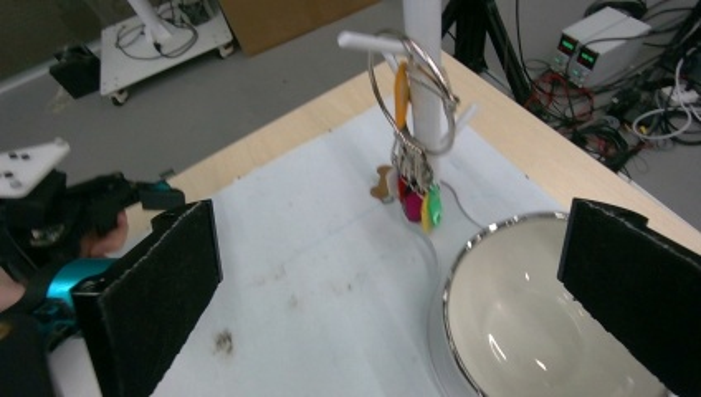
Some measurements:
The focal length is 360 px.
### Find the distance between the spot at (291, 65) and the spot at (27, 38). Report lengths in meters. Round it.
1.5

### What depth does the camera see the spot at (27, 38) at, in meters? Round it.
1.9

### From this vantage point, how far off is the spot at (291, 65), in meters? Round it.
1.6

